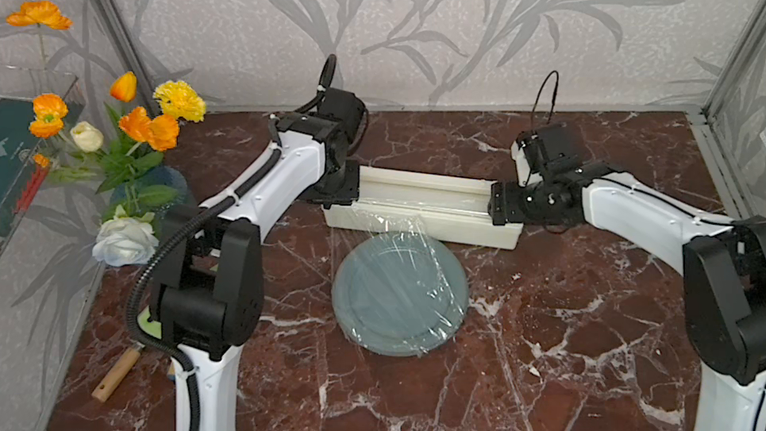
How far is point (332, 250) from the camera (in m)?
1.015
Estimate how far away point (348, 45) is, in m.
1.153
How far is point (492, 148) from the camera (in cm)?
116.6
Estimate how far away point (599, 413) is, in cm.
84.4
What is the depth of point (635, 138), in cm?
118.9
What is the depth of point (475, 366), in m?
0.890
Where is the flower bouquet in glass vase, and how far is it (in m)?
(131, 165), 0.854 m
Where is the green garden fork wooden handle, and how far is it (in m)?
(124, 363), 0.868 m
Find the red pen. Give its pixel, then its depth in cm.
(35, 183), 70.8 cm
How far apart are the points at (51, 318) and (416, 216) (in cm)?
60.1
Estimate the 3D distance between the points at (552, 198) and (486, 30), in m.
0.492
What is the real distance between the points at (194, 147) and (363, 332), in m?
0.542
